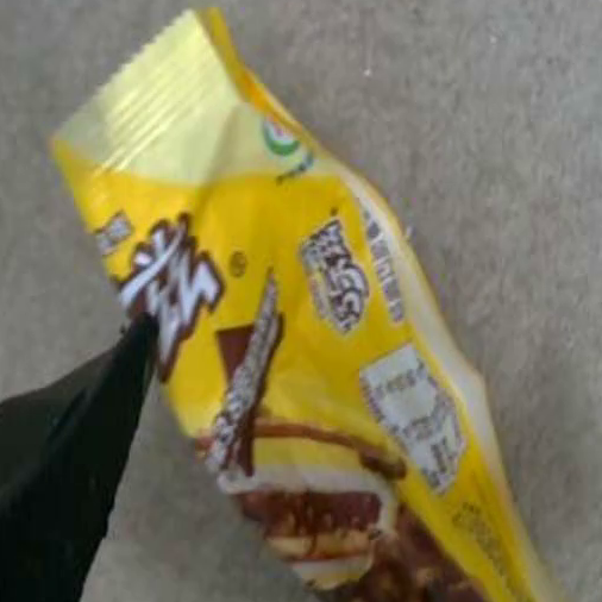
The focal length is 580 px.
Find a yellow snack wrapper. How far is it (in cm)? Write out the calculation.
Position in the image: (324, 408)
Endpoints: (208, 464), (452, 337)
Size in the image = √((452 - 208)² + (464 - 337)²) = 275 px
Real size ≈ 6.8 cm
Distance from the camera = focal length · real size / size in the image = 580 · 6.8 / 275 = 14.3 cm
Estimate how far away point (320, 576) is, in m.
0.144
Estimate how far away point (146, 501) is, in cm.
15.4
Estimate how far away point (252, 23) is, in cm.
15.4
